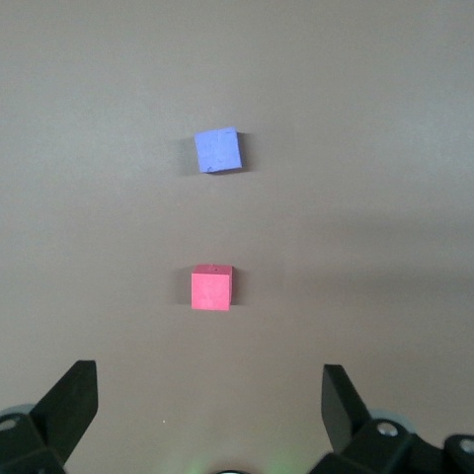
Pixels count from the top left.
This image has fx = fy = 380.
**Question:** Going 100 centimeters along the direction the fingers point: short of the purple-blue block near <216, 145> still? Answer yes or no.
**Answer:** no

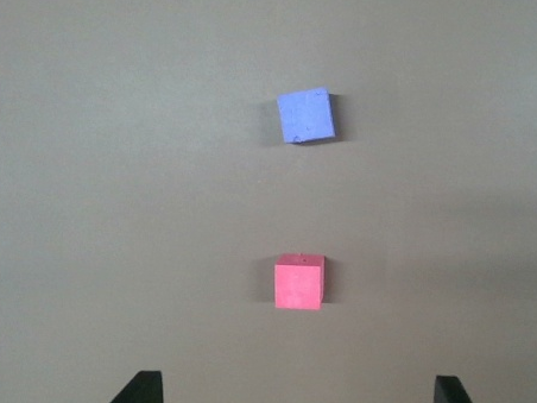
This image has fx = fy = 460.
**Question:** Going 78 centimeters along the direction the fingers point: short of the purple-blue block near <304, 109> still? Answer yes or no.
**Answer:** no

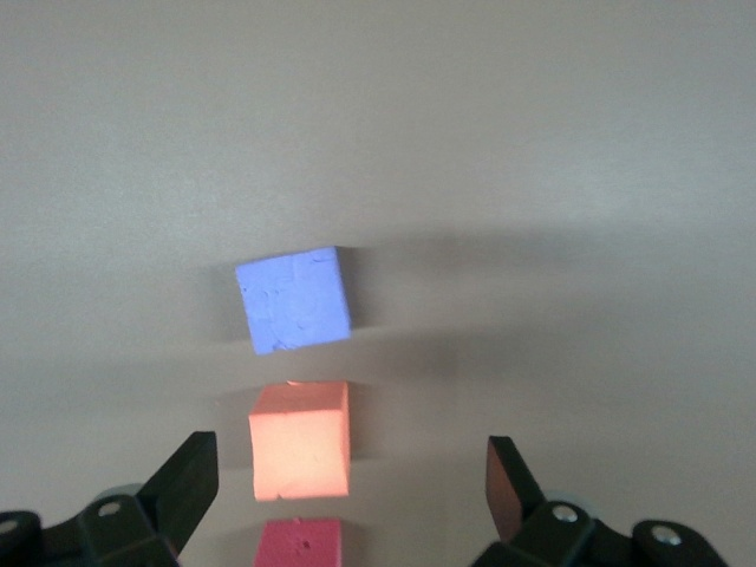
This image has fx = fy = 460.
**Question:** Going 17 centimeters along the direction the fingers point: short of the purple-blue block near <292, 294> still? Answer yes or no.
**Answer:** no

